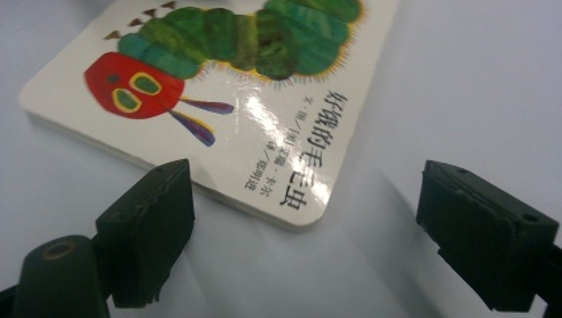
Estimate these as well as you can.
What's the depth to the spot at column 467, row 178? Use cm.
Depth: 7.5 cm.
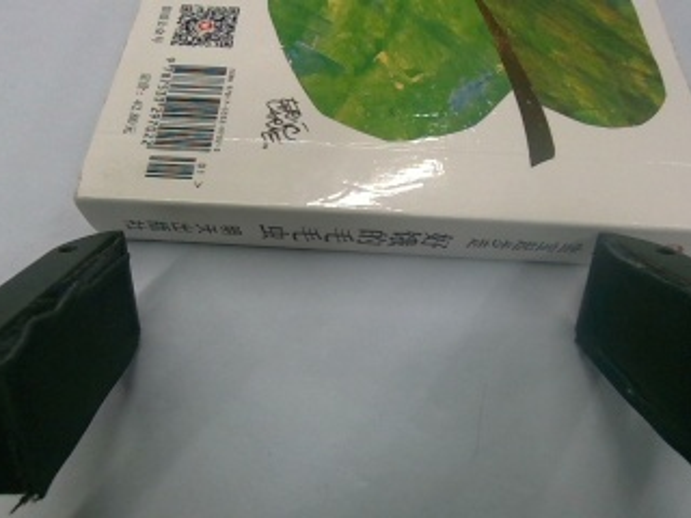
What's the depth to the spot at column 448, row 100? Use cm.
Depth: 10.3 cm.
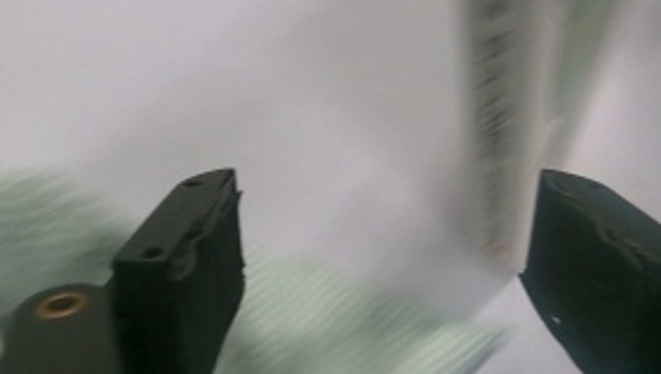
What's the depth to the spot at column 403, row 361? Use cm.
Depth: 15.7 cm.
